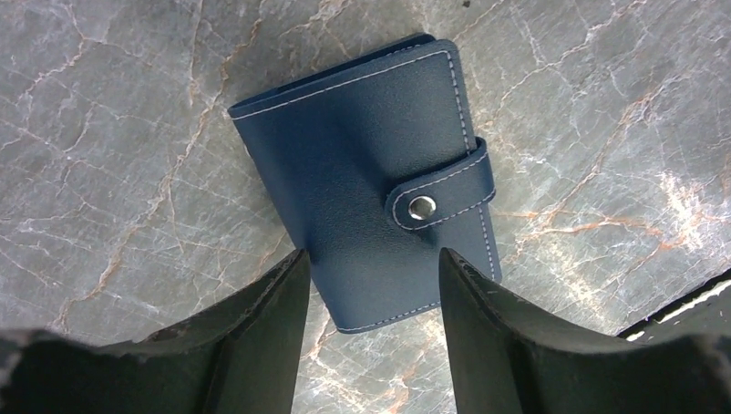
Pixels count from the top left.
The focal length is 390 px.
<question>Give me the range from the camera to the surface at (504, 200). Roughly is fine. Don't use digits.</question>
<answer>Seven inches.</answer>
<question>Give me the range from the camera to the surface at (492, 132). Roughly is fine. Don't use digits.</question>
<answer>Six inches.</answer>
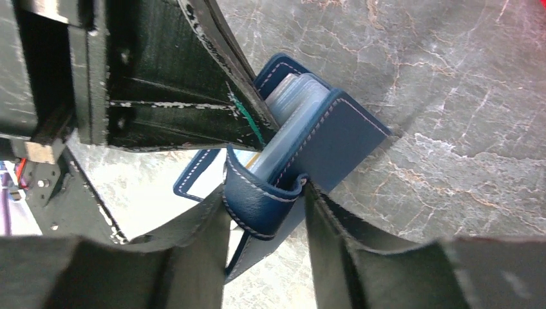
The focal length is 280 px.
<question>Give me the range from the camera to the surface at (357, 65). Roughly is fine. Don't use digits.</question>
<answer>Seven inches.</answer>
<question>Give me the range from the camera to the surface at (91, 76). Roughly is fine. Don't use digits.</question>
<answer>Four inches.</answer>
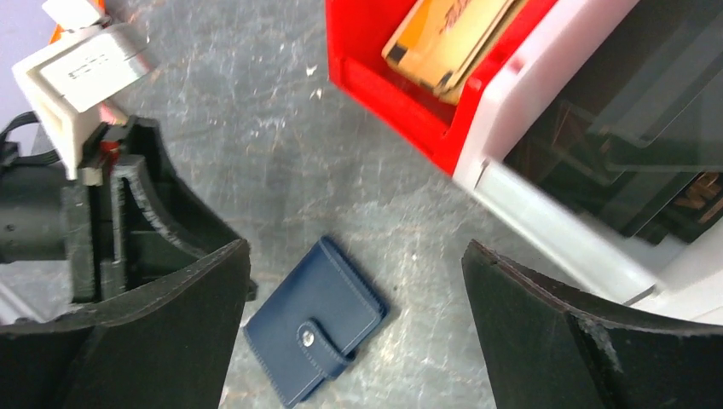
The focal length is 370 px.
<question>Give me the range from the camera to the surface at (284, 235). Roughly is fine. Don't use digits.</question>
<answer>Twelve inches.</answer>
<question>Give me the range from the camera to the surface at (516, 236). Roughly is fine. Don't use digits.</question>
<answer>Nine inches.</answer>
